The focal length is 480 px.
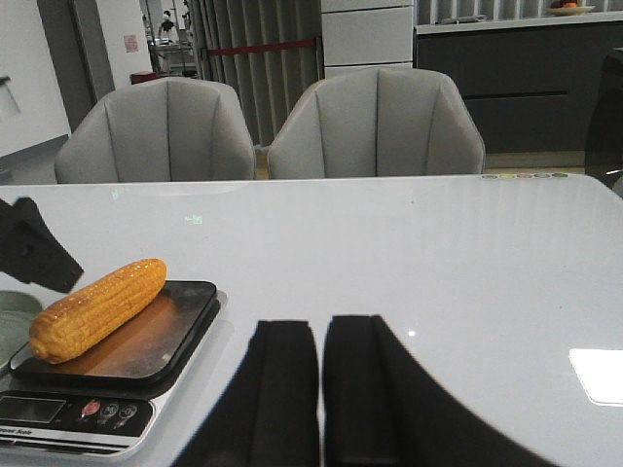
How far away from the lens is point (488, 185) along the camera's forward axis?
2.632 feet

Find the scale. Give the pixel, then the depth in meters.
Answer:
(155, 341), 0.394 meters

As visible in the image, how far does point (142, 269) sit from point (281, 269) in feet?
0.606

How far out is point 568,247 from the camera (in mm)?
580

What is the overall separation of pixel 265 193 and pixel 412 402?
0.782 metres

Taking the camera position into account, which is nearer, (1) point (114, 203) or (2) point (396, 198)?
(2) point (396, 198)

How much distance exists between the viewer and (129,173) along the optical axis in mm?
1253

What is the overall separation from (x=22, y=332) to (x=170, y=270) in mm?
171

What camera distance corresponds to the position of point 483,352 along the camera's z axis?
0.413 metres

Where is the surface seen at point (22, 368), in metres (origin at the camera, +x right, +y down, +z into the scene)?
(-0.222, 0.114, 0.376)

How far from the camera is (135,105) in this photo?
1.238 meters

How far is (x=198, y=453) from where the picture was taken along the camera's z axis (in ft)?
0.240

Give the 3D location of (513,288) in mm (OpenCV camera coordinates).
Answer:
(214, 69, 504)

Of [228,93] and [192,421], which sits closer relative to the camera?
[192,421]

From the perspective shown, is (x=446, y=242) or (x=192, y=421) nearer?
(x=192, y=421)

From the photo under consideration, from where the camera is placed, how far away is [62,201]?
0.892 meters

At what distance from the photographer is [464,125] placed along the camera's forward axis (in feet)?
3.366

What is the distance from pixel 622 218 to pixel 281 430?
71.1cm

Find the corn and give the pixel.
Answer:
[96, 307]
